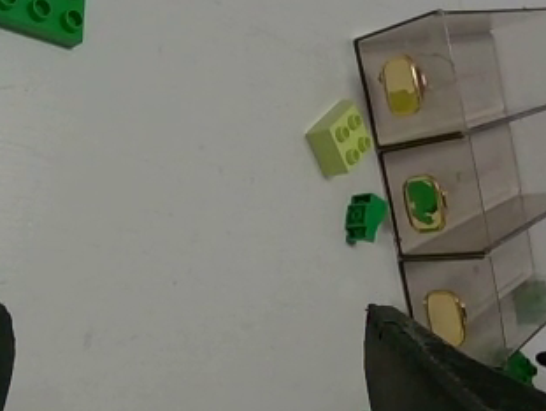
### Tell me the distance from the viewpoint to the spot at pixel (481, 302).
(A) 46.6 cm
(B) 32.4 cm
A

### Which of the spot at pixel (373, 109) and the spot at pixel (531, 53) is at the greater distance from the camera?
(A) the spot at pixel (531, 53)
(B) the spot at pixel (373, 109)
A

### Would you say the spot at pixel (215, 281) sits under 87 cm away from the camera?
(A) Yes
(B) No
A

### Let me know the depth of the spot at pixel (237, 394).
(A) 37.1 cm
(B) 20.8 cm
A

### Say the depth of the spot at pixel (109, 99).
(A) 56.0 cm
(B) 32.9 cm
B

